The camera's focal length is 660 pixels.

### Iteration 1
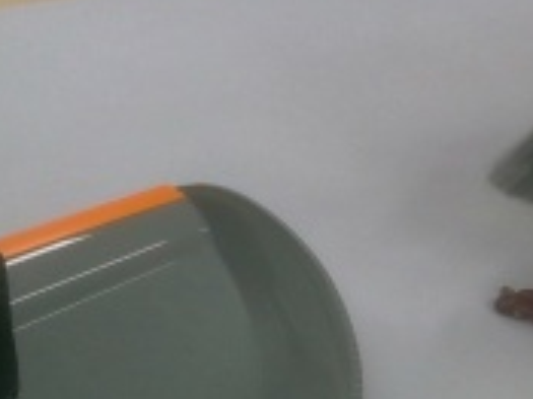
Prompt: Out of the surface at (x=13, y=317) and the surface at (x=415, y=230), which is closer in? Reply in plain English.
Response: It's the surface at (x=13, y=317).

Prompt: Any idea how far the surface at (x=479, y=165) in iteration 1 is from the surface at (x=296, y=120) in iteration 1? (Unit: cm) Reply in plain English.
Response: Estimated: 8.8 cm.

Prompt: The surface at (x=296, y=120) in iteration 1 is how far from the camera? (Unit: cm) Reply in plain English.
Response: 32.5 cm.


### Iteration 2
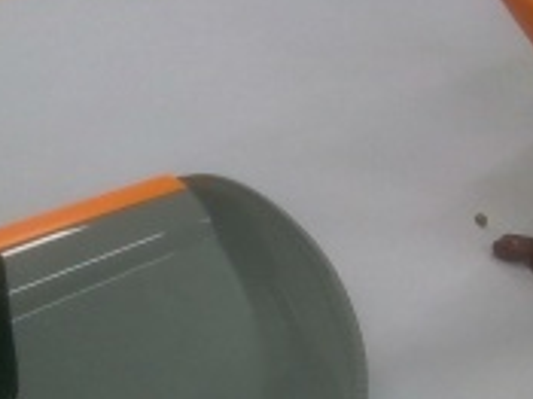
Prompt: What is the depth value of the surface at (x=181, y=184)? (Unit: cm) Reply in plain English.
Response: I'd say 24.9 cm.

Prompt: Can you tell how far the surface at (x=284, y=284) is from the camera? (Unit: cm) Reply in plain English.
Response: Roughly 20.6 cm from the viewpoint.

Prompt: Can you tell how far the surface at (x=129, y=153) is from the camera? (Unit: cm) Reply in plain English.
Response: 27.4 cm.

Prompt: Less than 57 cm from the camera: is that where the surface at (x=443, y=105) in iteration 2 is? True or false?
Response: True

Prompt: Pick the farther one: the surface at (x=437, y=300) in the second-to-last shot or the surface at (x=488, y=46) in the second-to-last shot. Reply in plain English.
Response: Looks like the surface at (x=488, y=46) in the second-to-last shot.

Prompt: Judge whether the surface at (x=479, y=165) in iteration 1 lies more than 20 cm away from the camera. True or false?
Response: True

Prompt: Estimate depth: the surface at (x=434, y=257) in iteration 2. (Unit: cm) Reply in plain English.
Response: 25.3 cm from the camera.

